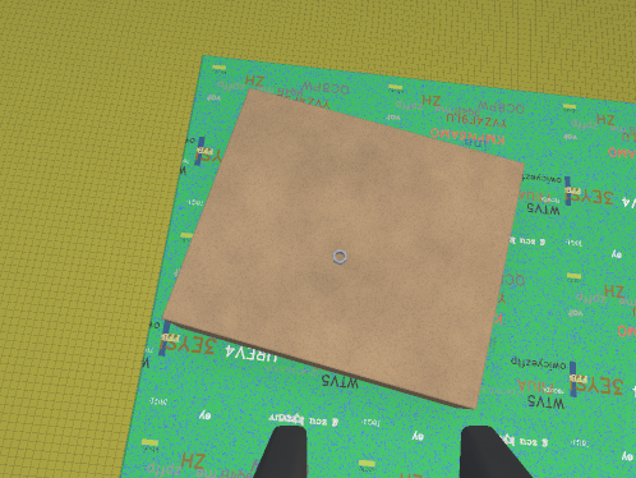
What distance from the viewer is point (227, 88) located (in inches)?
18.51

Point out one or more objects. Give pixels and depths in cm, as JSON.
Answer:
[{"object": "box", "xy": [390, 233], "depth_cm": 37.2}, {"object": "nut", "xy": [344, 260], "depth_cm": 36.0}]

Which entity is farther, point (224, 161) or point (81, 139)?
point (81, 139)

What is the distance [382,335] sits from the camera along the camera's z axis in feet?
1.145

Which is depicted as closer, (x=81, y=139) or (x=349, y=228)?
(x=349, y=228)

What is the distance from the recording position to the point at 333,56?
132.7 centimetres

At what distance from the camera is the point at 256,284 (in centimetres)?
36.0

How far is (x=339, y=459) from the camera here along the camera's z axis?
1.223 feet

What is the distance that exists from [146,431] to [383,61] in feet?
3.812

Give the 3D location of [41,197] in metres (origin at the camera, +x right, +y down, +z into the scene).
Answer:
(-0.644, -0.095, 1.204)

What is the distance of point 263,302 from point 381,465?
0.507 ft

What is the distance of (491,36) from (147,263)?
1.060 m

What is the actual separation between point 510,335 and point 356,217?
16.2 cm

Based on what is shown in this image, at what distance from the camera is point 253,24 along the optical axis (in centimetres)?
135.5

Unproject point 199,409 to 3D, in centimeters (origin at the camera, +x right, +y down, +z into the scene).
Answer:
(-9.1, 13.2, 38.4)

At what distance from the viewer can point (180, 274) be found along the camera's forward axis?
36.2 centimetres

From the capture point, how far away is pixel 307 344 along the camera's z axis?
1.139 ft
